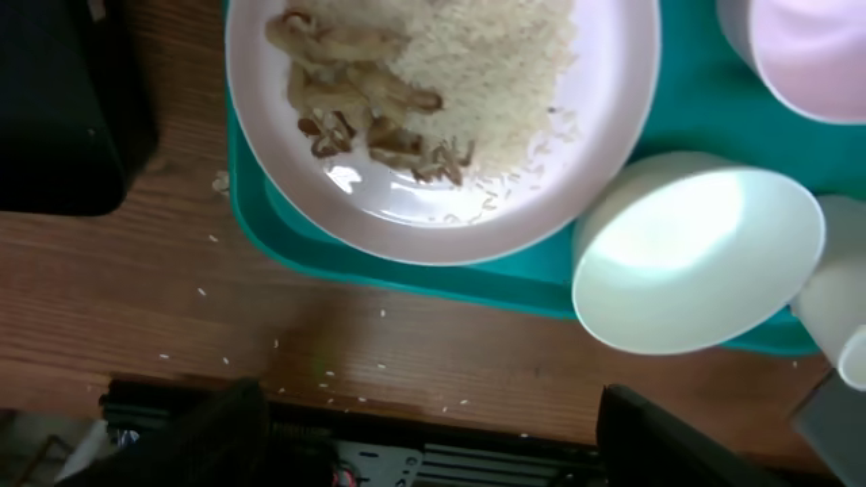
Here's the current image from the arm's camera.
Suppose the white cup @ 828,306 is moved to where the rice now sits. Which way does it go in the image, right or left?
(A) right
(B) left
B
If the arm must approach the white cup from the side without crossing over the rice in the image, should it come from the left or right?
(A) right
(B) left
A
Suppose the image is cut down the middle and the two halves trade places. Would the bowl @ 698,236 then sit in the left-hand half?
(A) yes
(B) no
A
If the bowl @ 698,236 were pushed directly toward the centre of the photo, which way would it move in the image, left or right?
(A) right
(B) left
B
